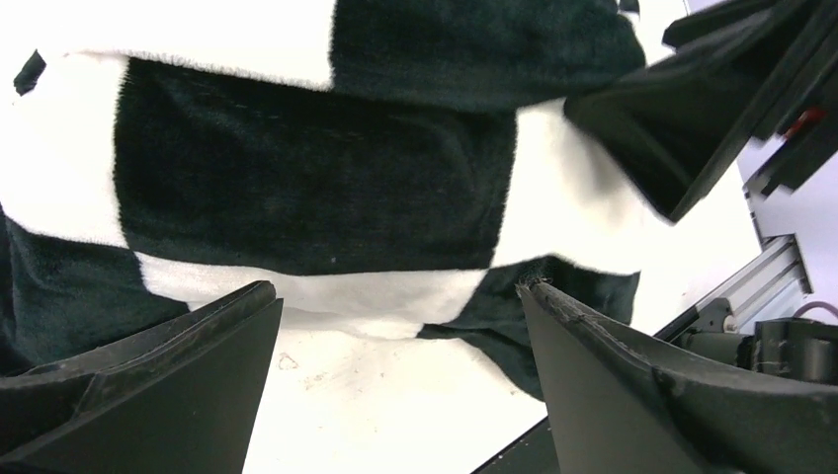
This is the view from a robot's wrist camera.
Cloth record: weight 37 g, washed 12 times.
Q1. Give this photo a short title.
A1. Gripper over a checked cloth

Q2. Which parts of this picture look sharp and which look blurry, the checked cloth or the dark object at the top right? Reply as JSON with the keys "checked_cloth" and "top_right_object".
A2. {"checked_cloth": "sharp", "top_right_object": "blurry"}

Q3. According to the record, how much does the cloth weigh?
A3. The cloth weighs 37 g.

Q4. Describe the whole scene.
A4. A soft cloth with large black and white blocks lies crumpled on a white surface. Two dark gripper fingers reach in from the bottom, and a blurry black mechanical part juts in from the top right. Some metal and black hardware is visible beyond the surface on the right.

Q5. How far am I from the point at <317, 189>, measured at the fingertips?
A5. 56 mm.

